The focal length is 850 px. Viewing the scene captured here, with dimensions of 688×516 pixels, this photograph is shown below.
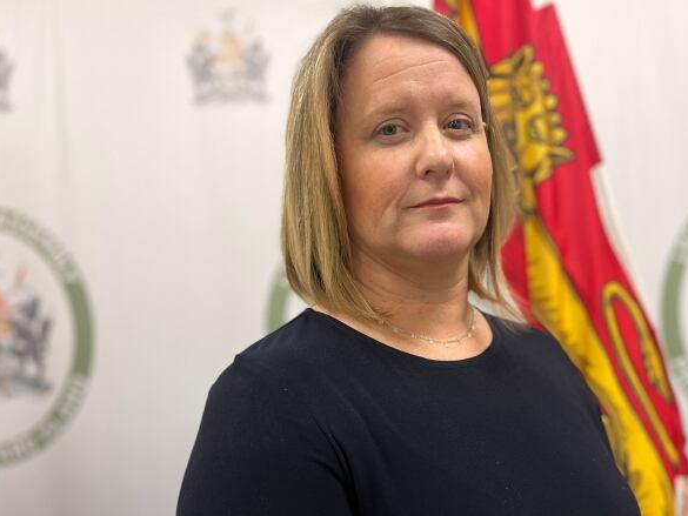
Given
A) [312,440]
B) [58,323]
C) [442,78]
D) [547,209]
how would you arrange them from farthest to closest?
[58,323] > [547,209] > [442,78] > [312,440]

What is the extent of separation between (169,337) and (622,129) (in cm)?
117

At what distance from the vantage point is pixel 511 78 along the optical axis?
149 cm

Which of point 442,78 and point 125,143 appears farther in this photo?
point 125,143

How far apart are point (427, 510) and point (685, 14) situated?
1.74 metres

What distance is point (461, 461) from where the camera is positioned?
709mm

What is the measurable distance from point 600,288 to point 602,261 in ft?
0.16

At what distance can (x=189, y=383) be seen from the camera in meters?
1.95

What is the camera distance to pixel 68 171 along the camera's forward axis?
1935mm

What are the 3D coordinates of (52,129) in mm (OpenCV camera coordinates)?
(-650, -286, 1930)

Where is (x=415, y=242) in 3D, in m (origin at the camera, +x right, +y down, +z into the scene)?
(0.06, -0.01, 0.77)

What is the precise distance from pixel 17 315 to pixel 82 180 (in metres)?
0.34

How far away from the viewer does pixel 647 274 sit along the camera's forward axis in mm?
2001

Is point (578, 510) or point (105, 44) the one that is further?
point (105, 44)

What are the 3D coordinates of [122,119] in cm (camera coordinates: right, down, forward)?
(-50, -31, 195)

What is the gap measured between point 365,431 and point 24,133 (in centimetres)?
150

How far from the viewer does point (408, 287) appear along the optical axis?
82 centimetres

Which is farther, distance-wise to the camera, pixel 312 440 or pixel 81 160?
pixel 81 160

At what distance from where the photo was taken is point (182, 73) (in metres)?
1.97

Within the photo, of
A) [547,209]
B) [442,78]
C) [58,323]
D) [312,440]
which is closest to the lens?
[312,440]

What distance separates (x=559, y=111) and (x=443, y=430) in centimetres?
92

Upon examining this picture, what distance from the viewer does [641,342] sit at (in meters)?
1.46

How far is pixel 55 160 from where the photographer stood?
193 cm
